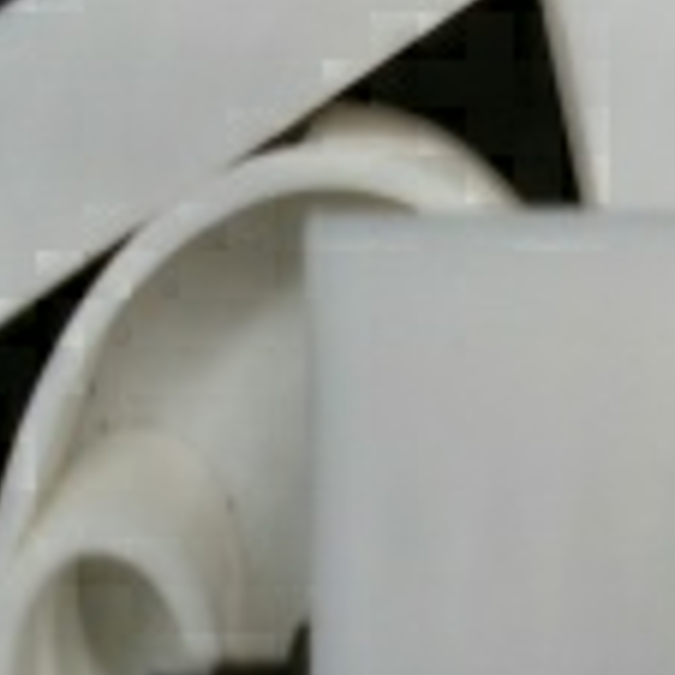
Work out how far the spot at pixel (14, 206) is from the camera's viewpoint. Report lengths in inches. Answer in JSON. -> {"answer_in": 5.1}
Looking at this photo, what's the depth of the spot at pixel (265, 271) (inches)? Answer in JSON. -> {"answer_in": 6.0}
What depth would a depth sensor at the camera report for the spot at pixel (86, 439) (inches)? Answer in JSON. -> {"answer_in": 6.1}
What's the depth of the spot at pixel (660, 534) in this frame (inches)? Answer in JSON. -> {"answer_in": 3.1}
